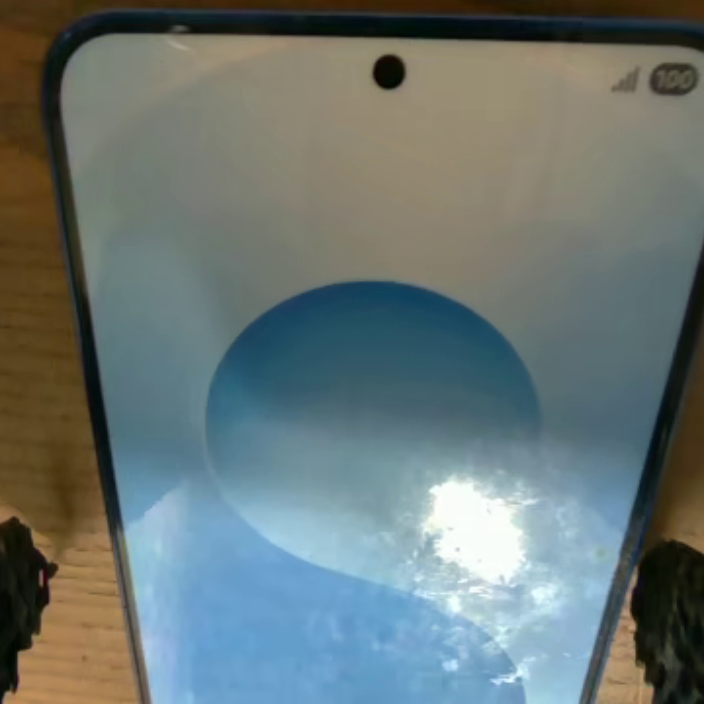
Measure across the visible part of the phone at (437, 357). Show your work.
True size ~ 7.5 cm
Edges: (83, 357), (691, 357)
Apparent size = 691 - 83 = 608 px
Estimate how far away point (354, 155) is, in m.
0.07
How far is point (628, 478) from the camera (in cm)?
8.3
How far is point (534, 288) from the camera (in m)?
0.07
